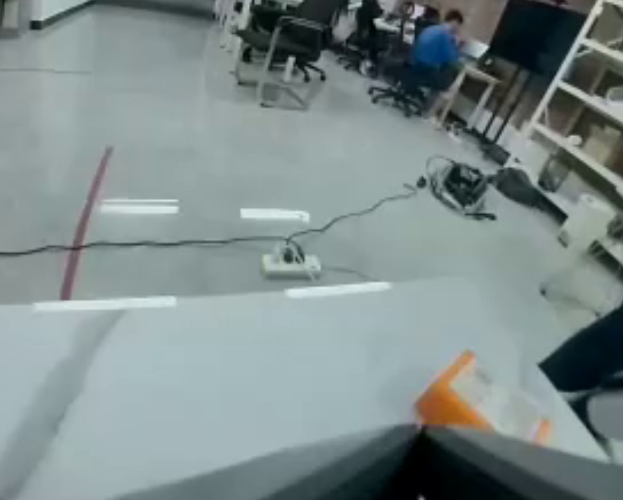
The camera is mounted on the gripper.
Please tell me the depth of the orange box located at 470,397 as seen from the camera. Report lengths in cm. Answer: approximately 36.0 centimetres
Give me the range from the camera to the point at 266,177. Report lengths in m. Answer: approximately 1.669 metres
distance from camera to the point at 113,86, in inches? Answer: approximately 82.5 inches
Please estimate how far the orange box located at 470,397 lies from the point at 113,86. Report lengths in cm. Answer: approximately 258.0 centimetres
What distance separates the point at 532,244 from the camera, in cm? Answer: approximately 189.8 centimetres
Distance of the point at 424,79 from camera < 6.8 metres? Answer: yes
